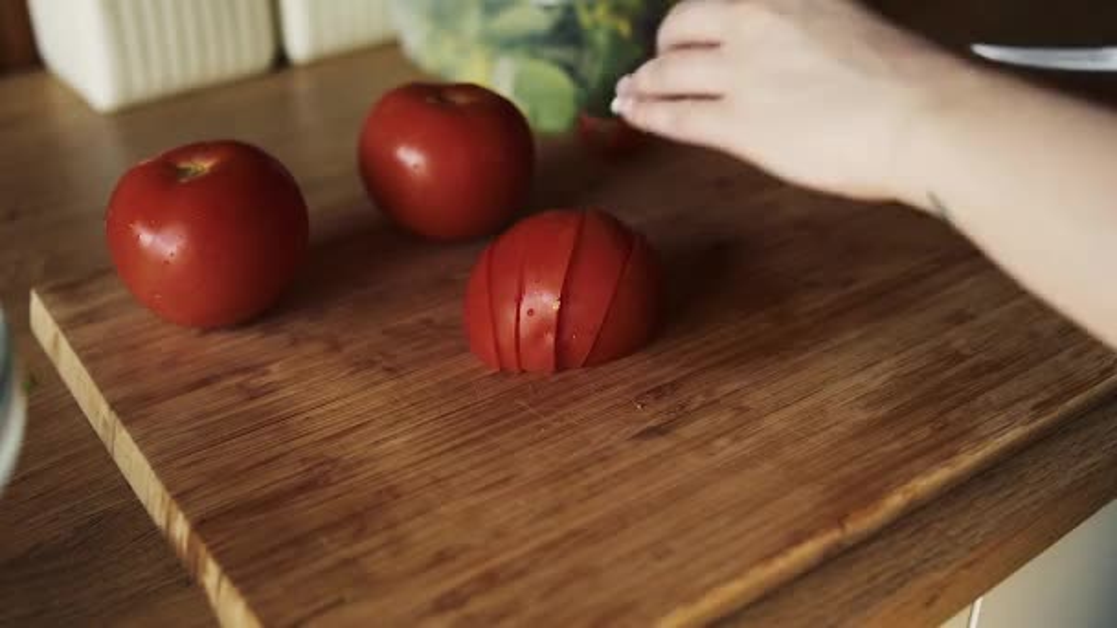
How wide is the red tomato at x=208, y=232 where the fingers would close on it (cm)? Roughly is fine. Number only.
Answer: 7
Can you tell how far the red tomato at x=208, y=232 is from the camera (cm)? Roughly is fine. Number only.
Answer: 65
